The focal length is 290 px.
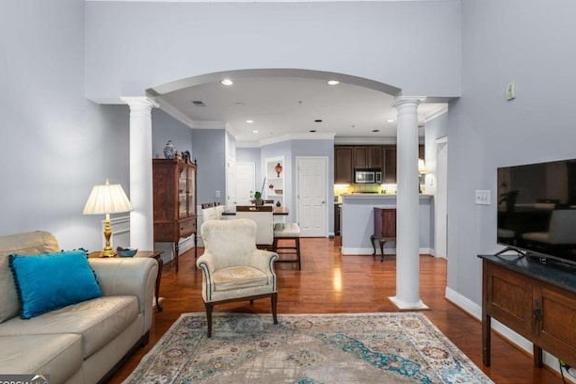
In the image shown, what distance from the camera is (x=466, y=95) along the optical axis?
2.87m

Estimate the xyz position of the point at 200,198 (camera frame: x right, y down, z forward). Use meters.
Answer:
(-1.87, 0.13, 6.12)

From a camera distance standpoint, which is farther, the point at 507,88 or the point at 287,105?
the point at 287,105

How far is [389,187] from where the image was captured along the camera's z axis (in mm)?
8120

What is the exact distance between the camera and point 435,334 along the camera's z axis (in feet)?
7.92

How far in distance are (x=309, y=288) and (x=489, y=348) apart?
1.93 m

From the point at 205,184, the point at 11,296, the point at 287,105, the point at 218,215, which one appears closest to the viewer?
the point at 11,296

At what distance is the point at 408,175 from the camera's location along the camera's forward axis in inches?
116

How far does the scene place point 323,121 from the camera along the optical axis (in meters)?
6.16

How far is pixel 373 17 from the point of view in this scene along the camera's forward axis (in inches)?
115

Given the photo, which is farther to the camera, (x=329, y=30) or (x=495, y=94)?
(x=329, y=30)

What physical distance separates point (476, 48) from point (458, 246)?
1.96m

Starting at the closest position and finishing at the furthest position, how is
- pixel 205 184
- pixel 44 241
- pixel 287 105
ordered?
pixel 44 241 < pixel 287 105 < pixel 205 184

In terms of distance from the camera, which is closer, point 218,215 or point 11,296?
point 11,296

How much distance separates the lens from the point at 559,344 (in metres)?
1.47

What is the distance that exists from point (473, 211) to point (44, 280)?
350 cm

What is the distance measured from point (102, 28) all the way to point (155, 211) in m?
2.33

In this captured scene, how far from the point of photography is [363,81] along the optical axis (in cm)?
299

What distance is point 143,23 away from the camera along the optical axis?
2950 millimetres

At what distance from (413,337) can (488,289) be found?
74cm

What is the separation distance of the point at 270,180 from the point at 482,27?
6.07m

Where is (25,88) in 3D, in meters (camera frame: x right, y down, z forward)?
(-2.03, -0.80, 2.24)

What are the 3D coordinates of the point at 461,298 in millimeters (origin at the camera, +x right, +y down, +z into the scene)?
(1804, 1110, 2947)
